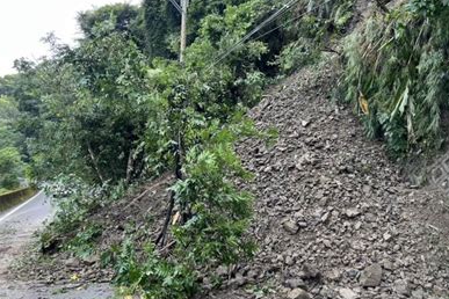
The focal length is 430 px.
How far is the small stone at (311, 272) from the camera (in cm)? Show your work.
Edge pixels: (300, 273), (320, 273)
True size ≈ 26.0 cm
Size in pixels = 320 - 300 = 20 px
Depth = focal length * true size / size in pixels = 430 * 26.0 / 20 = 559.0 cm
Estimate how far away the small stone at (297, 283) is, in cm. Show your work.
Edge pixels: (285, 282), (305, 283)
True size ≈ 25.1 cm
Size in pixels = sqrt((305 - 285)^2 + (283 - 282)^2) = 20 px
Depth = focal length * true size / size in pixels = 430 * 25.1 / 20 = 539.6 cm
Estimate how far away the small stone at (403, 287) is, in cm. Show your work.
Edge pixels: (404, 279), (404, 296)
True size ≈ 20.8 cm
Size in pixels = 296 - 279 = 17 px
Depth = focal length * true size / size in pixels = 430 * 20.8 / 17 = 526.1 cm
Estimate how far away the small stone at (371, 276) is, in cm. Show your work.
Edge pixels: (372, 263), (372, 287)
True size ≈ 29.2 cm
Size in pixels = 287 - 263 = 24 px
Depth = focal length * true size / size in pixels = 430 * 29.2 / 24 = 523.2 cm
